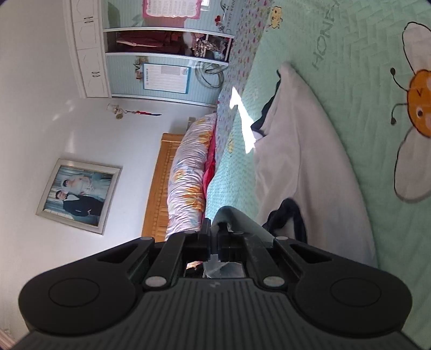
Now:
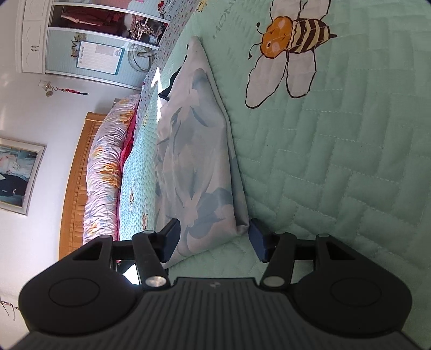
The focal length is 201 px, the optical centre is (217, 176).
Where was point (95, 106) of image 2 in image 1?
[170, 126]
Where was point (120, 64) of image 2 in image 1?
[189, 83]
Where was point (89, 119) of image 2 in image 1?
[166, 140]
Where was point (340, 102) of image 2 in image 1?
out of view
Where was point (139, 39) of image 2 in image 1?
[204, 56]
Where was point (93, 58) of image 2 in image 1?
[160, 79]
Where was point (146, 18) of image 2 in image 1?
[206, 34]
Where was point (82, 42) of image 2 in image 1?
[145, 64]
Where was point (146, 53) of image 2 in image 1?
[214, 70]
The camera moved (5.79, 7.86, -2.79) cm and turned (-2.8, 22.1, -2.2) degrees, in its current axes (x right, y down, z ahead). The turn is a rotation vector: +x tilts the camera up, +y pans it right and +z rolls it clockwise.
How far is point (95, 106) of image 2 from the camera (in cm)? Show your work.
Match in image 1: (170, 126)
Lens distortion: too large to triangulate
Estimated depth ≈ 194.2 cm
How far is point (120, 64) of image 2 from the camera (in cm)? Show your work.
Match in image 1: (189, 83)
Lens distortion: too large to triangulate
Estimated depth ≈ 198.8 cm
